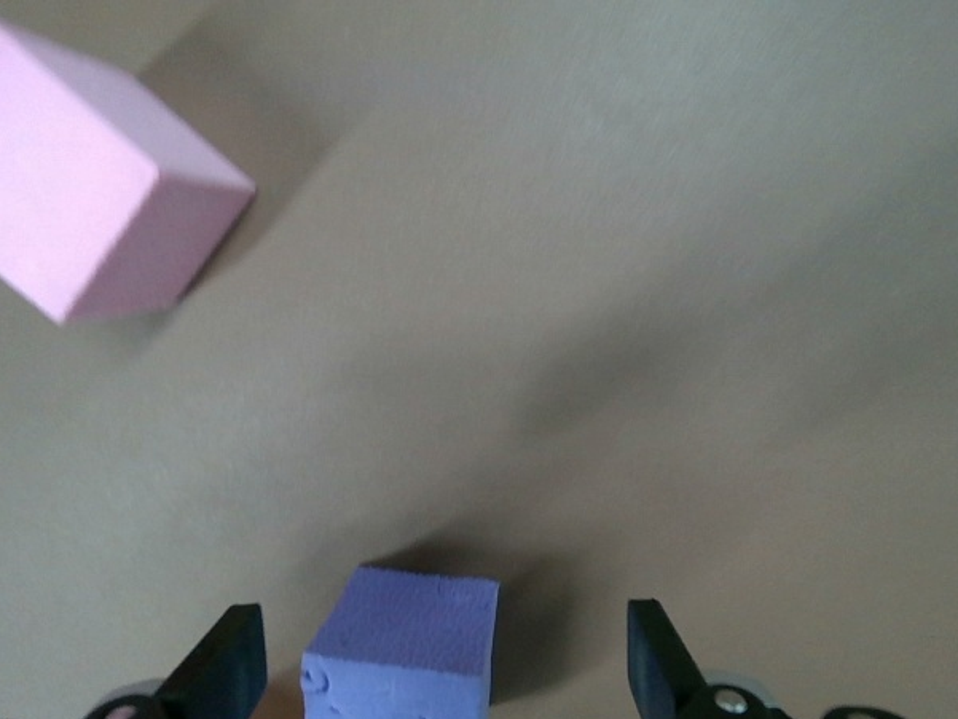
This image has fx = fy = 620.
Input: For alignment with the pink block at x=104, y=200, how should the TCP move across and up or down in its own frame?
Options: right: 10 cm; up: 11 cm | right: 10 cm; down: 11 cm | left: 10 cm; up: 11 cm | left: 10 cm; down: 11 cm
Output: left: 10 cm; up: 11 cm
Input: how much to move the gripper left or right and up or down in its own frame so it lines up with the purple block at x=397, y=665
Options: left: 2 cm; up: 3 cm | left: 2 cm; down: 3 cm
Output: left: 2 cm; down: 3 cm
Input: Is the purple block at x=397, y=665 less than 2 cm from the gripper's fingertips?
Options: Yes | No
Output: No
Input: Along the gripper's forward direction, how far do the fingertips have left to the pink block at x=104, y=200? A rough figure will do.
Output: 2 cm
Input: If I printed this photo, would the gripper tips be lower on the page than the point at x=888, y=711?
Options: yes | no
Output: no
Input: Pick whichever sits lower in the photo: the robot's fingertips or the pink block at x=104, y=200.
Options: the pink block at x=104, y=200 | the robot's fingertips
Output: the robot's fingertips
